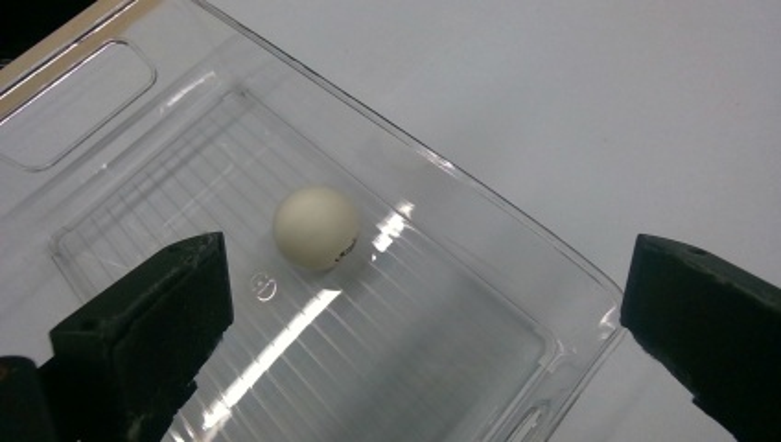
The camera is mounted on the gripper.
(1) Not the length, the width: how wide is the white ball, in m? Digits only.
Solution: 0.040
(2) From where this photo was taken, how far away is the white ball, in m? Digits only.
Solution: 0.190
